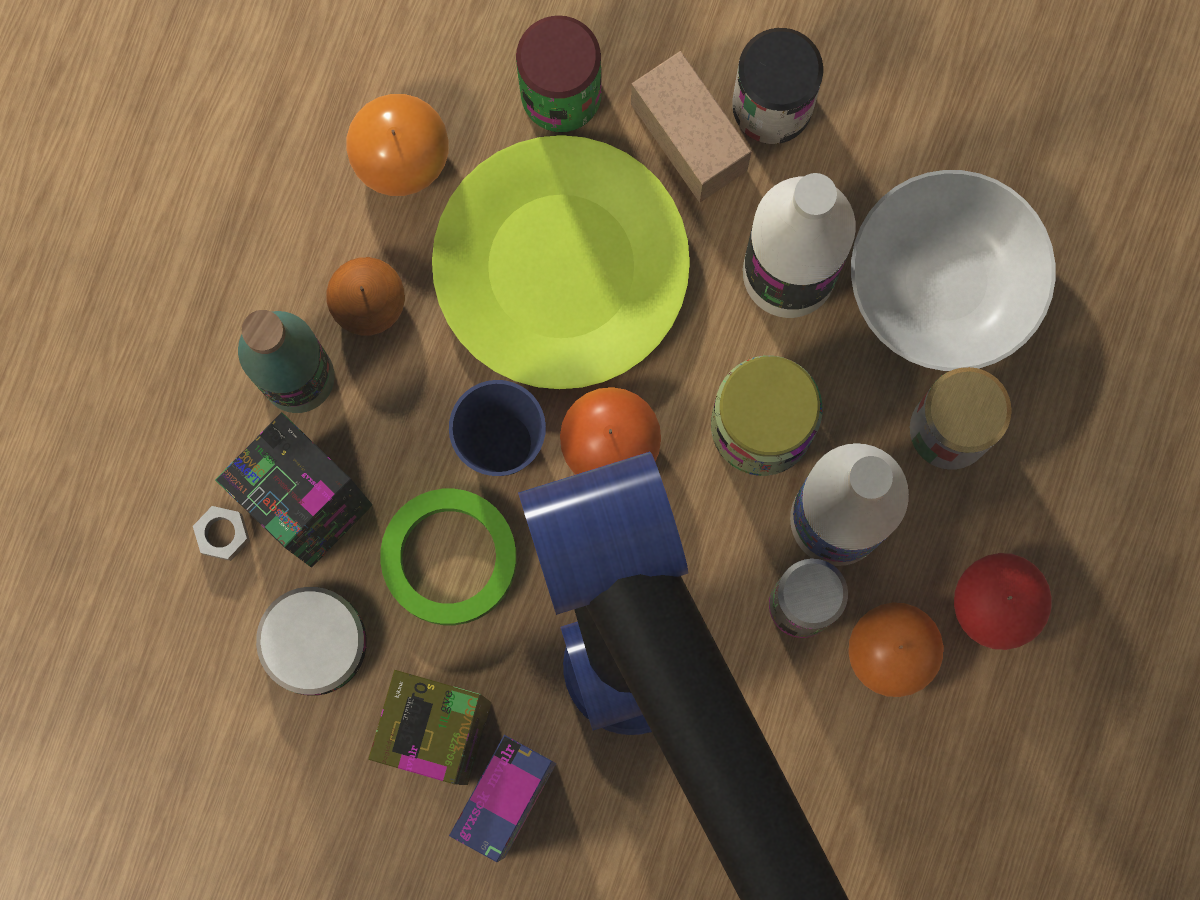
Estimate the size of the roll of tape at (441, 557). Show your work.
Physical span ≈ 10.8 cm
Edges: (380, 557), (516, 557)
Apparent span = 516 − 380 = 136 px
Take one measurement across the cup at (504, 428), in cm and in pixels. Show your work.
Physical span ≈ 7.5 cm
Edges: (449, 428), (545, 428)
Apparent span = 545 − 449 = 96 px
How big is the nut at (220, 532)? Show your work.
Physical span ≈ 4.6 cm
Edges: (193, 526), (249, 539)
Apparent span = √((249 − 193)² + (539 − 526)²) = 57 px
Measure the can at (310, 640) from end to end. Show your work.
Physical span ≈ 8.7 cm
Edges: (264, 613), (358, 669)
Apparent span = √((358 − 264)² + (669 − 613)²) = 109 px
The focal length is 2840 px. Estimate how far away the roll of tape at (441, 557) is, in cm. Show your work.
Distance from the camera = focal length × physical span / apparent span = 2840 × 10.8 / 136 = 225.5 cm
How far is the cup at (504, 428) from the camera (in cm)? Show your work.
Distance from the camera = focal length × physical span / apparent span = 2840 × 7.5 / 96 = 221.9 cm
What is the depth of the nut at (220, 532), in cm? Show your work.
Distance from the camera = focal length × physical span / apparent span = 2840 × 4.6 / 57 = 229.2 cm
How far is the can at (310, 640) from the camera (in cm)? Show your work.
Distance from the camera = focal length × physical span / apparent span = 2840 × 8.7 / 109 = 226.7 cm
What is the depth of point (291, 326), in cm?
212.7
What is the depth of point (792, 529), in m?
2.267
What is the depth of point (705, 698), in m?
1.809
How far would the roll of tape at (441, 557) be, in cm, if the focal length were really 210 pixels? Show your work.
Distance from the camera = focal length × physical span / apparent span = 210 × 10.8 / 136 = 16.7 cm
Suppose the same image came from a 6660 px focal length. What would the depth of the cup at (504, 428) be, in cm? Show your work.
Distance from the camera = focal length × physical span / apparent span = 6660 × 7.5 / 96 = 520.3 cm
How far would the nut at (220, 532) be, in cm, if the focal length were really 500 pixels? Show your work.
Distance from the camera = focal length × physical span / apparent span = 500 × 4.6 / 57 = 40.4 cm
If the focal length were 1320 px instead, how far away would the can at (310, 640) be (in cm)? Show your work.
Distance from the camera = focal length × physical span / apparent span = 1320 × 8.7 / 109 = 105.4 cm
